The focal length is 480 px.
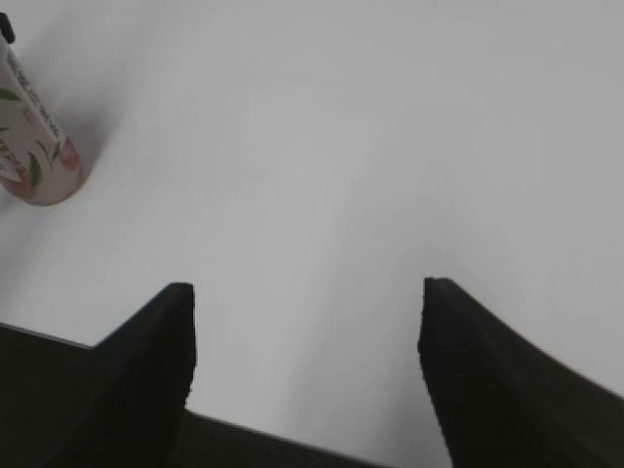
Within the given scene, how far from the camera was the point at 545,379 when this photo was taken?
0.248 ft

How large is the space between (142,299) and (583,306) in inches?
13.26

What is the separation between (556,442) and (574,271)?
0.368 m

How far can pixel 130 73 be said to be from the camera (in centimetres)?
50.1

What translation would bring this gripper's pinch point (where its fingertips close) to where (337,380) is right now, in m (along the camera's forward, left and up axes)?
(0.217, -0.018, -0.091)

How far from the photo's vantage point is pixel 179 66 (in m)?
0.506

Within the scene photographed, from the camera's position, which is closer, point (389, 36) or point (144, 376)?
point (144, 376)

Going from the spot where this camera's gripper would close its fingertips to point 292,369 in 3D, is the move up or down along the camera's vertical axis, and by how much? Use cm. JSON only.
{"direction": "down", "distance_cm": 8.4}

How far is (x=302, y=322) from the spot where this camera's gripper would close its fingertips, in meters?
0.245

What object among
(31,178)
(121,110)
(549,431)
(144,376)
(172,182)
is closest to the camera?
(549,431)

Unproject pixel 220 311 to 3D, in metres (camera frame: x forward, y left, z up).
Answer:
(0.364, 0.071, -0.073)

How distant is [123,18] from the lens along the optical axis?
1.791 ft

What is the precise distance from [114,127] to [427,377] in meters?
0.429

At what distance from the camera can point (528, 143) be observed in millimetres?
450

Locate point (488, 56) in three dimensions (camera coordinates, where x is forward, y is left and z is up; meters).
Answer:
(0.513, -0.186, 0.171)

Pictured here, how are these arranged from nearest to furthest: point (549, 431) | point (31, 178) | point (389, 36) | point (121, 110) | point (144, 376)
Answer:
point (549, 431), point (144, 376), point (31, 178), point (121, 110), point (389, 36)

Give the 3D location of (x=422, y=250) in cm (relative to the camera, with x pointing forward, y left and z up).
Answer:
(39.2, -8.9, -2.8)

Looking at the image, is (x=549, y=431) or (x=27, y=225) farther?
(x=27, y=225)

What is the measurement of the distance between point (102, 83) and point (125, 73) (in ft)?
0.081

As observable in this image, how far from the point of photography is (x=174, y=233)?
1.313ft

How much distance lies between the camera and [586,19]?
54.5 cm

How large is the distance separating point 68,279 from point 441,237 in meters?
0.300

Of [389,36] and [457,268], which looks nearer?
[457,268]

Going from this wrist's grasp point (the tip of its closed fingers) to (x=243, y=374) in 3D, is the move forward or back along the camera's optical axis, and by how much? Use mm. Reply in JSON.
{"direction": "forward", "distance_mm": 219}

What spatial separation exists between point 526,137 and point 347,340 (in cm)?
26.1

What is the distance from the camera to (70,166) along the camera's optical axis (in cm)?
40.1

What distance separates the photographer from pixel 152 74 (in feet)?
1.640
